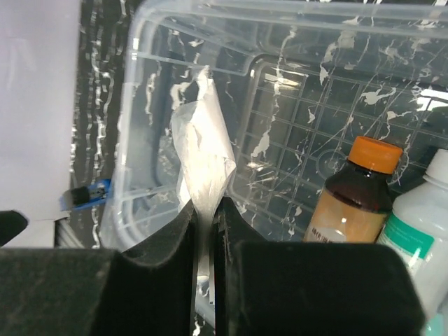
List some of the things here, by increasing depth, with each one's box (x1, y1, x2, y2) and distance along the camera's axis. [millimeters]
1. white bottle: [378, 149, 448, 318], 154 mm
2. brown bottle: [304, 136, 402, 242], 174 mm
3. clear plastic bin: [101, 0, 448, 250], 231 mm

